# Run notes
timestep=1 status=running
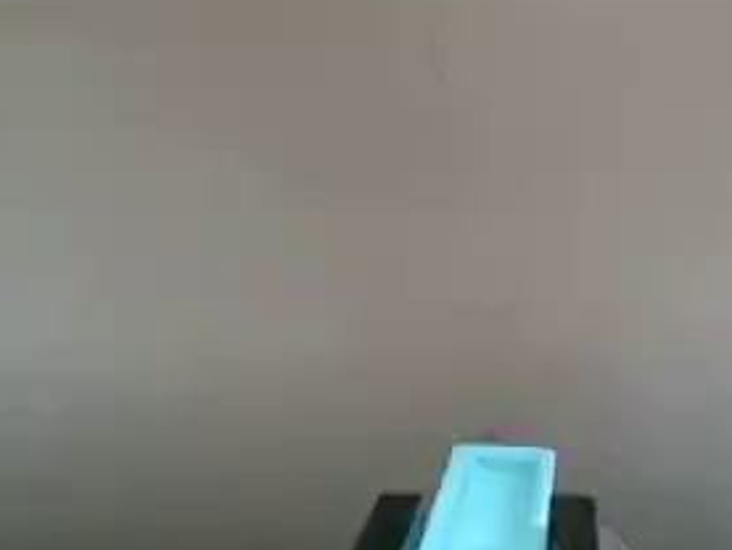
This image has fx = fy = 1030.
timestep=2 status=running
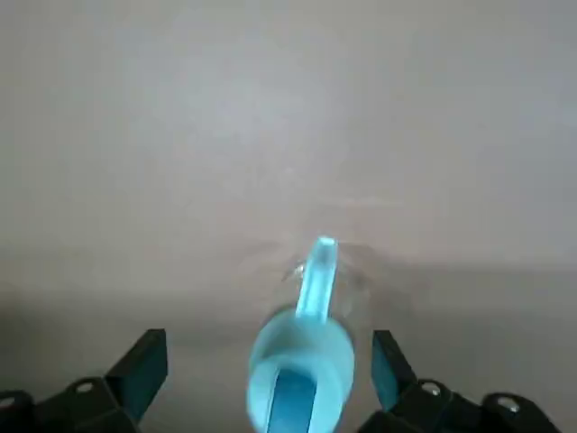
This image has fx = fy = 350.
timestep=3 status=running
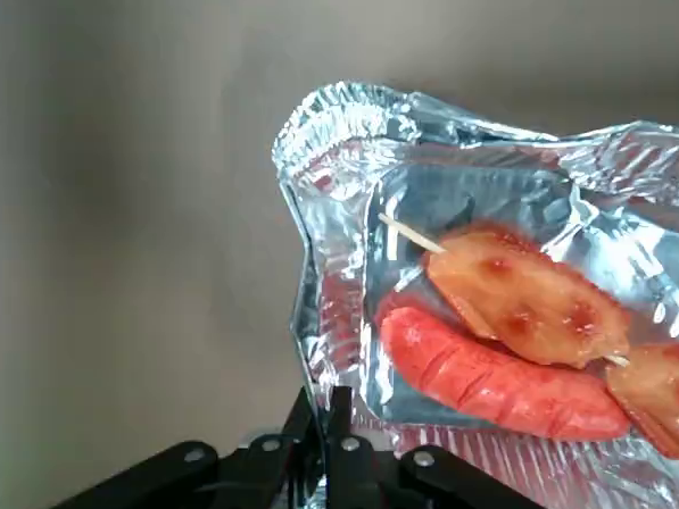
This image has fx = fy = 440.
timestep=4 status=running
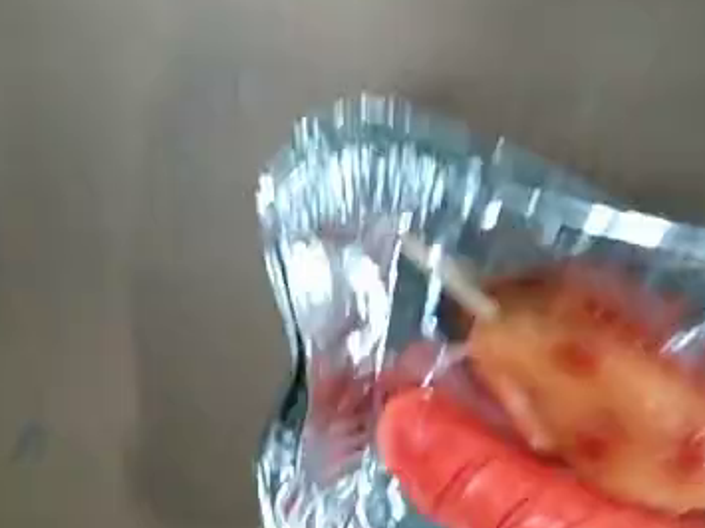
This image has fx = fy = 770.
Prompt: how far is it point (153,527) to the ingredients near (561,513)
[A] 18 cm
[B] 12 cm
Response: [B]

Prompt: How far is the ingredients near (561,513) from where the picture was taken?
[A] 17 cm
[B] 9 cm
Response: [A]

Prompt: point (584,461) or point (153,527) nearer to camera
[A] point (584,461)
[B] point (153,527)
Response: [A]

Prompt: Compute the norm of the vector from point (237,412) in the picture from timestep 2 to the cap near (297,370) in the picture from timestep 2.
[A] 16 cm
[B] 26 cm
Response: [B]

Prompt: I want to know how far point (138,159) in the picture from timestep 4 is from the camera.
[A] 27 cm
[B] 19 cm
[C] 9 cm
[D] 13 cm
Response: [B]

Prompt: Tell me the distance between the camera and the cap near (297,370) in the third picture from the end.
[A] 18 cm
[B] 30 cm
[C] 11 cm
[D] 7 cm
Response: [A]

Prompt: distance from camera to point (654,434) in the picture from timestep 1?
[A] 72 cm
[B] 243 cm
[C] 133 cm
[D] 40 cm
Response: [D]

